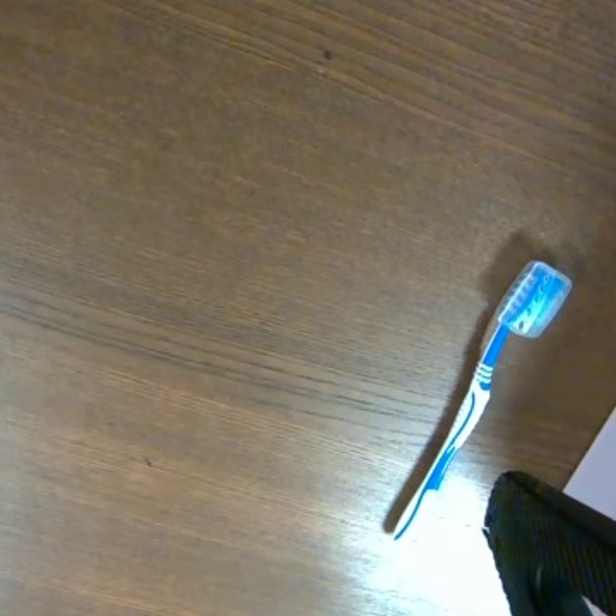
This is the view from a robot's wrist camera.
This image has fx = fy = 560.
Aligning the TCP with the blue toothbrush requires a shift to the right.
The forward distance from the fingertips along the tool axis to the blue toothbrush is 7.1 inches.
